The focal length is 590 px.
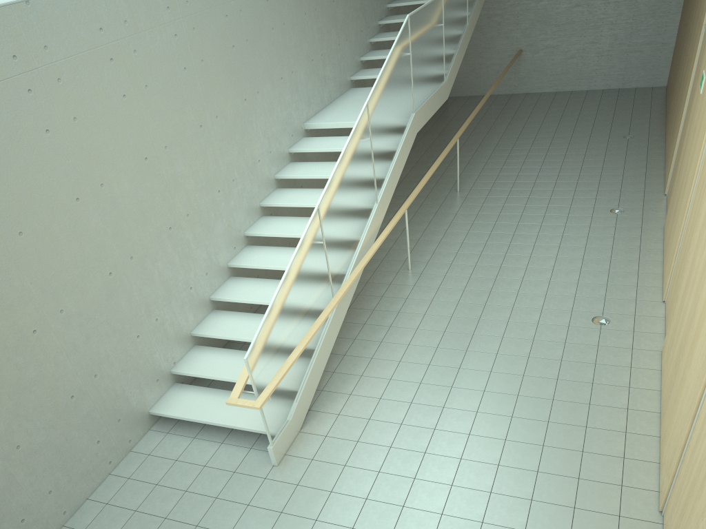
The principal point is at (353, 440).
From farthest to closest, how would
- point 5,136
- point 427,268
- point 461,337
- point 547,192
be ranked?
1. point 547,192
2. point 427,268
3. point 461,337
4. point 5,136

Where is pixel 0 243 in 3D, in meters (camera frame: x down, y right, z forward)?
(-1.41, -2.53, 4.20)

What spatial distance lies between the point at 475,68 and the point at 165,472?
12630 mm

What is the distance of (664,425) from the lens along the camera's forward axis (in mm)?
4829

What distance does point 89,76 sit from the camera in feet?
15.3

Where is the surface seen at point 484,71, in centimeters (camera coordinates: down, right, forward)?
(-839, 299, 1333)

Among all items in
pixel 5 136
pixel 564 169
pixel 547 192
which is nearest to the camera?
pixel 5 136

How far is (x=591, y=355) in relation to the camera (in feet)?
19.5

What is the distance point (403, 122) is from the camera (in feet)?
23.1

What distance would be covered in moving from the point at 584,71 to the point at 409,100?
8020 mm

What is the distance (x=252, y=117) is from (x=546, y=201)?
4.56 metres

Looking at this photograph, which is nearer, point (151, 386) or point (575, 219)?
point (151, 386)

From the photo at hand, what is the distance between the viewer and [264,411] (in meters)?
4.99

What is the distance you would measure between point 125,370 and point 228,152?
2.80 meters

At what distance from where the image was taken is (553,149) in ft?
34.2

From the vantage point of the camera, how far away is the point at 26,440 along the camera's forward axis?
4650 millimetres

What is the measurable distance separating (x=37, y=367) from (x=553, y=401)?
14.7 ft

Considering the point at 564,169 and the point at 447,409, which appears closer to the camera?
the point at 447,409

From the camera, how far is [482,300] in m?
6.98

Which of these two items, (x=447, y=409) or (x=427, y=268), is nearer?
(x=447, y=409)

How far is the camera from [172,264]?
233 inches

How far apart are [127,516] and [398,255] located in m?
5.13

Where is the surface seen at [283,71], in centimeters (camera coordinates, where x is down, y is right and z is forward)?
(-455, -86, 724)
